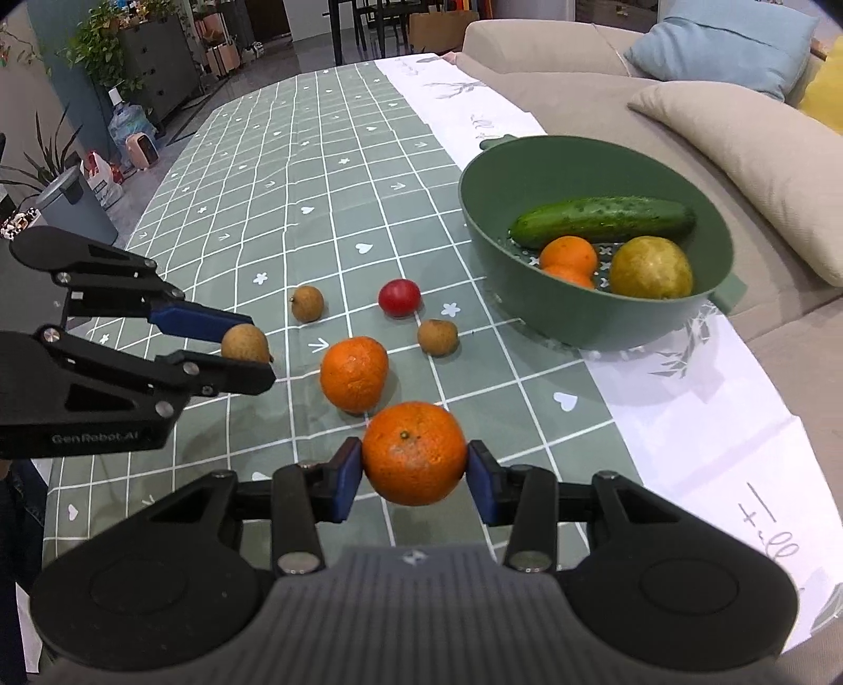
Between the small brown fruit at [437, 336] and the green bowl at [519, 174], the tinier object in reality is the small brown fruit.
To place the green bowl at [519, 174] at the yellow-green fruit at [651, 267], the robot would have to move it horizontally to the right in the image.
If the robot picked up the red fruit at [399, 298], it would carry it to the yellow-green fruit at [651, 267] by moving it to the right in the frame.
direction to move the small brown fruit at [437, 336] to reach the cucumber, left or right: right
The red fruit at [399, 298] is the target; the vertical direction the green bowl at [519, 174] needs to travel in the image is down.
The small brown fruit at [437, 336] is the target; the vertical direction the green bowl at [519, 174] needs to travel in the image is down.
